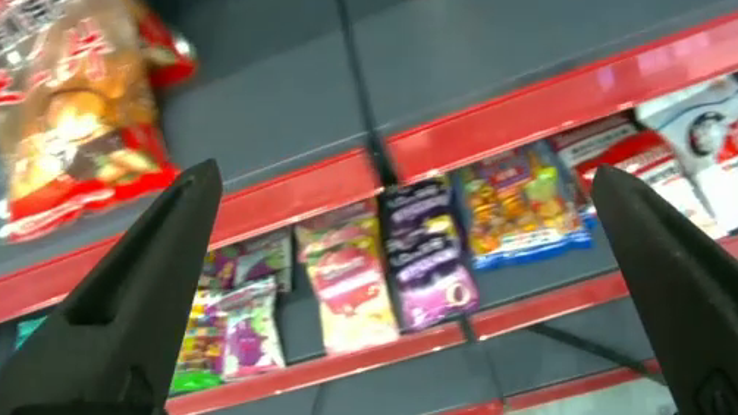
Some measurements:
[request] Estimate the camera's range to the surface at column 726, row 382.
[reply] around 80 mm
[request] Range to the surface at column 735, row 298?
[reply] around 88 mm
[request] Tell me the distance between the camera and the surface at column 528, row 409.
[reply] around 1038 mm
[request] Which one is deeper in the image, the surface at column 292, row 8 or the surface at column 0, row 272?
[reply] the surface at column 292, row 8
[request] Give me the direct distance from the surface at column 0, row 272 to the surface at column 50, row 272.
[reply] around 50 mm
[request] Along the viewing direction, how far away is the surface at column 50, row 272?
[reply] around 409 mm
